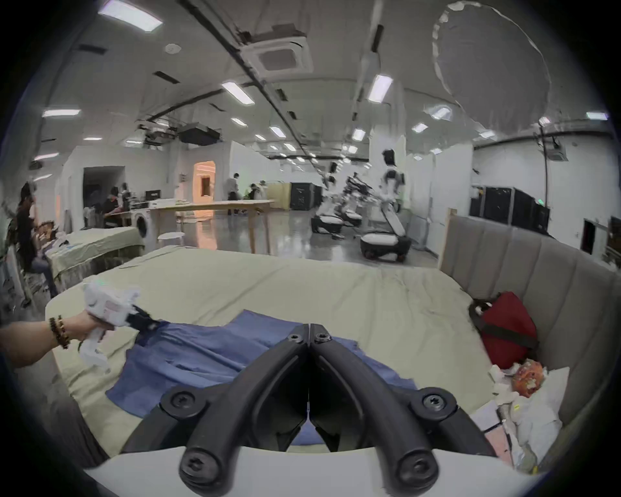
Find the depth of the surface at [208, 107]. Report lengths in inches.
218.5 in, roughly.
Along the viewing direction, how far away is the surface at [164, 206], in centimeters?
About 197.5 cm.
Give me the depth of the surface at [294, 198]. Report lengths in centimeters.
Depth: 763.8 cm.
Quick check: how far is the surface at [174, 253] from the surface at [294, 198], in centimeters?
Around 695.5 cm.
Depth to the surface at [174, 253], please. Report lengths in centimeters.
Looks like 103.4 cm.
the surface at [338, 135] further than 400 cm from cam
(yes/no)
yes
